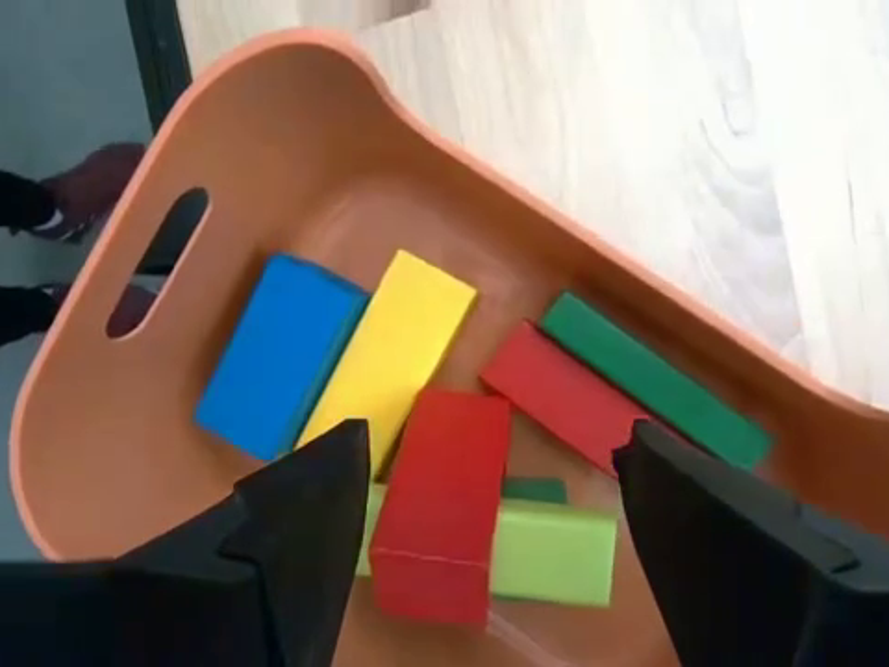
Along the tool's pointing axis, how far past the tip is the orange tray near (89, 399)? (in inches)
1.9 in along the approach axis.
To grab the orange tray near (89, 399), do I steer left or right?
It's left for the orange tray near (89, 399).
